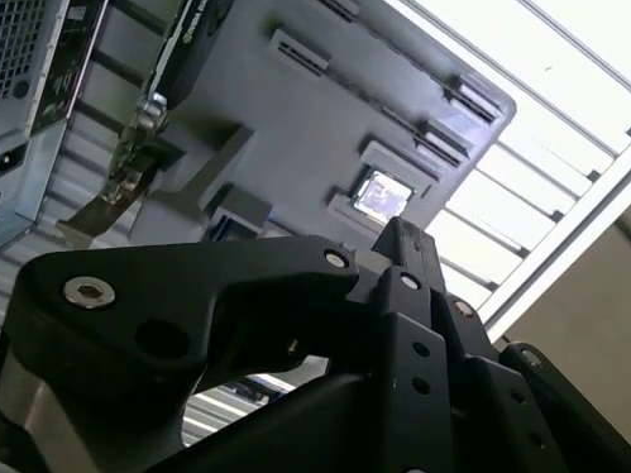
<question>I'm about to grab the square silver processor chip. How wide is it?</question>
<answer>about 3.6cm</answer>
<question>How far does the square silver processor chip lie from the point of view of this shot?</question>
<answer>about 35.8cm</answer>
